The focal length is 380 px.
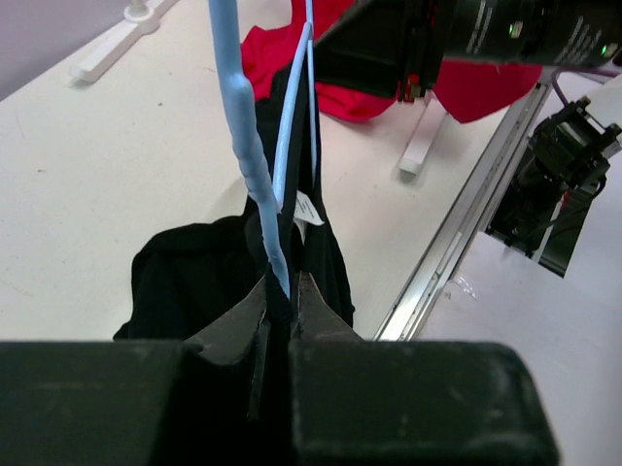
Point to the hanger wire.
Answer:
[251, 156]

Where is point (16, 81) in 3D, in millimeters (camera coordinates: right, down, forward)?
(-488, -264, 640)

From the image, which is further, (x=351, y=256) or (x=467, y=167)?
(x=467, y=167)

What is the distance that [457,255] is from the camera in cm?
51.4

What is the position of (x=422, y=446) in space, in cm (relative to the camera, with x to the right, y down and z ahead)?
(0.9, 1.6, 2.9)

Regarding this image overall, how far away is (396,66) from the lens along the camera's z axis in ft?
0.854

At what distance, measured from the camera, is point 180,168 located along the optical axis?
0.570 meters

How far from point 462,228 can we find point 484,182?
0.309ft

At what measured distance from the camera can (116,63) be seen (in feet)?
2.203

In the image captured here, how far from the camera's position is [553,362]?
1.480ft

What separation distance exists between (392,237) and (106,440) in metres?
0.513

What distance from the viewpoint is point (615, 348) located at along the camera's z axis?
0.461 m

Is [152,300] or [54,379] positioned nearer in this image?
[54,379]

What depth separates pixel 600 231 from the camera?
0.536m

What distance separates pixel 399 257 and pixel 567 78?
498 millimetres

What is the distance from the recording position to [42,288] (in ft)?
1.569

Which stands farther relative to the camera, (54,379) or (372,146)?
(372,146)

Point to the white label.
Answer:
(309,208)

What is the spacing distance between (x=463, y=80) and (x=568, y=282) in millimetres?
306
